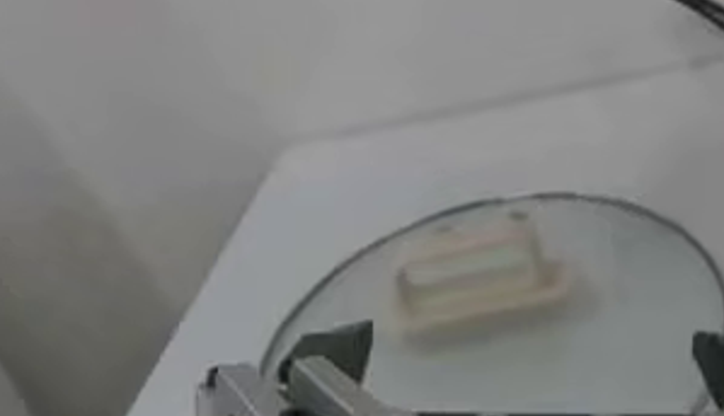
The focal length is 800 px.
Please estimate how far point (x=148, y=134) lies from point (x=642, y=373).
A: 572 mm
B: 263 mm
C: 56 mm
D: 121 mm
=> A
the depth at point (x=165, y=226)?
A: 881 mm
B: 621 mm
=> A
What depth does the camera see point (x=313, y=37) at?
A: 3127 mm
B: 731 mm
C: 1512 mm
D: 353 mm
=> B
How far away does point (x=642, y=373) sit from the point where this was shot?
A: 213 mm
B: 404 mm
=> B
